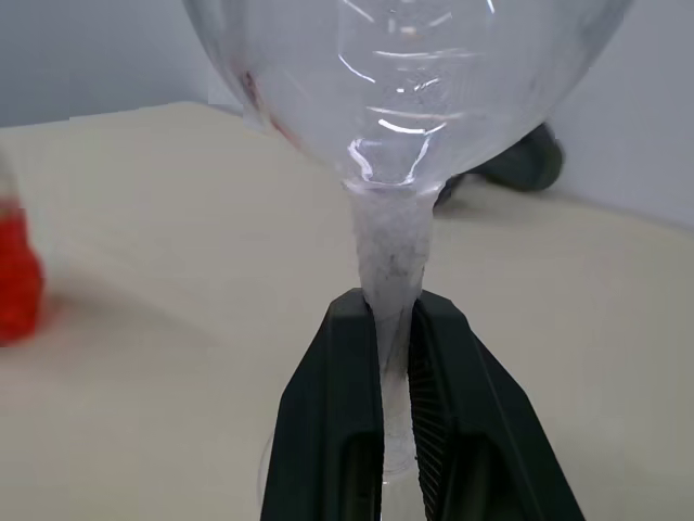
Roughly how far is pixel (368, 186) from pixel (418, 318) in the actual scene? A rough figure will do.
~28 mm
How much greater is the camera distance to pixel (368, 186) than to pixel (506, 403)? A rough figure will do.
Looks like 20 mm.
Between pixel (444, 497) and pixel (33, 261), which is further from where the shot was taken?
That would be pixel (33, 261).
